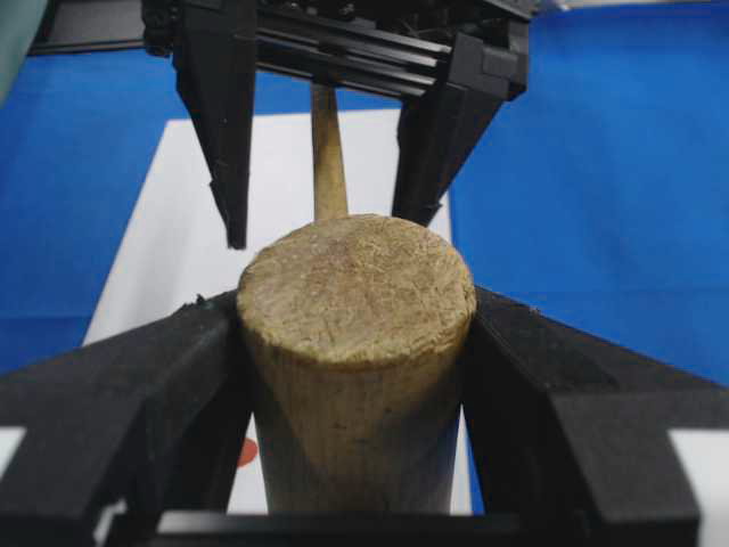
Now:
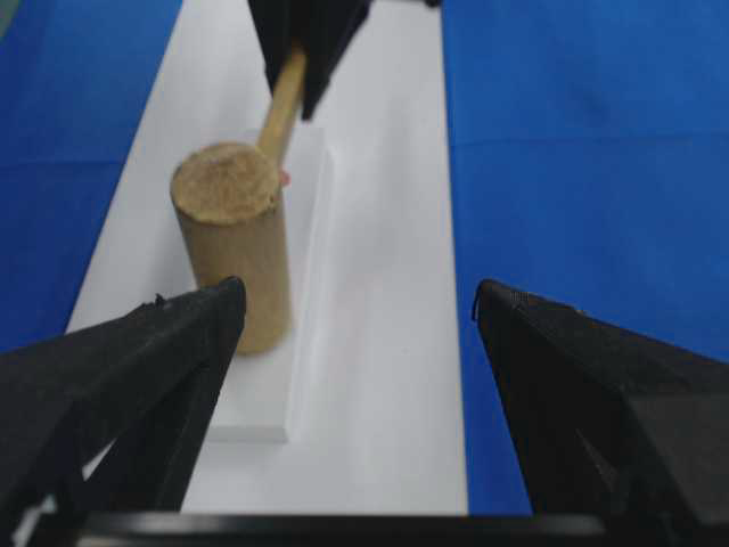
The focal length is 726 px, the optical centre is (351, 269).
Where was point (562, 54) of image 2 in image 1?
[578, 189]
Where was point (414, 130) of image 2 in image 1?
hidden
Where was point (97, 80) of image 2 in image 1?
[66, 220]
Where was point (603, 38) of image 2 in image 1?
[623, 170]
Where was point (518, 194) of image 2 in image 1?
hidden
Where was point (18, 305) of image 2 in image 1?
out of view
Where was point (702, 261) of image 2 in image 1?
out of view
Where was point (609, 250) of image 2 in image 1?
hidden
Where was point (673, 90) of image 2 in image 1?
[707, 232]
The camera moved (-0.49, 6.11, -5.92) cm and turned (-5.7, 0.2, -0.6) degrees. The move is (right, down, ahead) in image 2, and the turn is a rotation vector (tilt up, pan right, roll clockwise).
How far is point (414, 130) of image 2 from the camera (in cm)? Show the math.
Match in image 1: hidden, so can't triangulate
Depth ≈ 50.2 cm
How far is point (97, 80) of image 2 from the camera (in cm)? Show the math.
Match in image 1: (66, 220)
Lens distortion: small
With the camera's turn undone = (66, 220) rotated by (5.7, -0.2, 0.6) degrees = (61, 144)
Disparity in y = 144 - 80 = 64 px
Pixels from centre = 144 - 269 = -125 px
Depth = (focal length · move down - pixels from centre · move ahead) / disparity = (726 · 6.11 - (-125) · (-5.92)) / 64 = (4435.86 - 740) / 64 = 3695.86 / 64 = 57.7 cm
